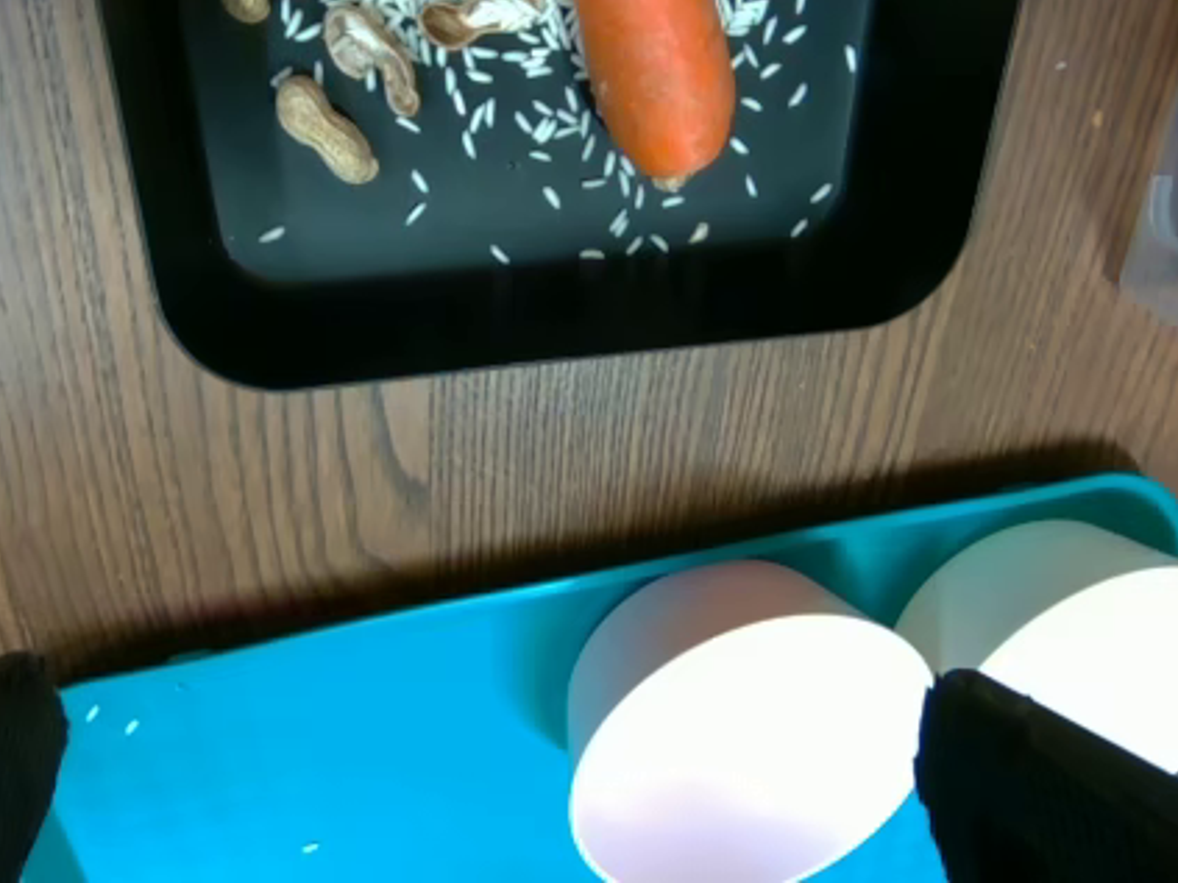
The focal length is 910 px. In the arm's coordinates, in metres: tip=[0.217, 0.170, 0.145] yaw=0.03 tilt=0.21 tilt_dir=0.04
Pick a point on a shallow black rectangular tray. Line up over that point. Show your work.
Shallow black rectangular tray: at (382, 302)
Spot straight below the gripper: (364, 260)
Offset right in the picture ≈ 0.004 m
Offset up in the picture ≈ -0.009 m
Picture right, in the arm's axes = (cos(yaw), sin(yaw)) = (cos(0.03), sin(0.03)) = (1.000, 0.030)
Picture up, in the arm's axes = (-sin(yaw), cos(yaw)) = (-0.030, 1.000)
Move = offset right * picture right + offset up * picture up = 0.004 * (1.000, 0.030) + (-0.009) * (-0.030, 1.000) = (0.004, -0.009) m
Target = tip + move = (0.217, 0.170) + (0.004, -0.009) = (0.221, 0.161) m
Length of the move = sqrt(0.004^2 + (-0.009)^2) = 0.010 m
Already lined up (within 0.02 m)? 0.010 < 0.02, so yes
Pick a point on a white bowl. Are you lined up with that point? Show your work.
White bowl: at (1106, 628)
Spot straight below the gripper: (364, 260)
Offset right in the picture ≈ 0.222 m
Offset up in the picture ≈ -0.118 m
Picture right, in the arm's axes = (cos(yaw), sin(yaw)) = (cos(0.03), sin(0.03)) = (1.000, 0.030)
Picture up, in the arm's axes = (-sin(yaw), cos(yaw)) = (-0.030, 1.000)
Move = offset right * picture right + offset up * picture up = 0.222 * (1.000, 0.030) + (-0.118) * (-0.030, 1.000) = (0.226, -0.111) m
Target = tip + move = (0.217, 0.170) + (0.226, -0.111) = (0.443, 0.059) m
Length of the move = sqrt(0.226^2 + (-0.111)^2) = 0.252 m
Lined up (within 0.02 m)? 0.252 >= 0.02, so no
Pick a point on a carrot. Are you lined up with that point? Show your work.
Carrot: at (647, 9)
Spot straight below the gripper: (364, 260)
Offset right in the picture ≈ 0.059 m
Offset up in the picture ≈ 0.060 m
Picture right, in the arm's axes = (cos(yaw), sin(yaw)) = (cos(0.03), sin(0.03)) = (1.000, 0.030)
Picture up, in the arm's axes = (-sin(yaw), cos(yaw)) = (-0.030, 1.000)
Move = offset right * picture right + offset up * picture up = 0.059 * (1.000, 0.030) + 0.060 * (-0.030, 1.000) = (0.057, 0.062) m
Target = tip + move = (0.217, 0.170) + (0.057, 0.062) = (0.274, 0.232) m
Length of the move = sqrt(0.057^2 + 0.062^2) = 0.084 m
Lined up (within 0.02 m)? 0.084 >= 0.02, so no
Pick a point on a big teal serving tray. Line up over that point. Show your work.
Big teal serving tray: at (338, 753)
Spot straight below the gripper: (364, 260)
Offset right in the picture ≈ -0.018 m
Offset up in the picture ≈ -0.171 m
Picture right, in the arm's axes = (cos(yaw), sin(yaw)) = (cos(0.03), sin(0.03)) = (1.000, 0.030)
Picture up, in the arm's axes = (-sin(yaw), cos(yaw)) = (-0.030, 1.000)
Move = offset right * picture right + offset up * picture up = -0.018 * (1.000, 0.030) + (-0.171) * (-0.030, 1.000) = (-0.013, -0.172) m
Target = tip + move = (0.217, 0.170) + (-0.013, -0.172) = (0.204, -0.002) m
Length of the move = sqrt((-0.013)^2 + (-0.172)^2) = 0.172 m
Already lined up (within 0.02 m)? 0.172 >= 0.02, so no
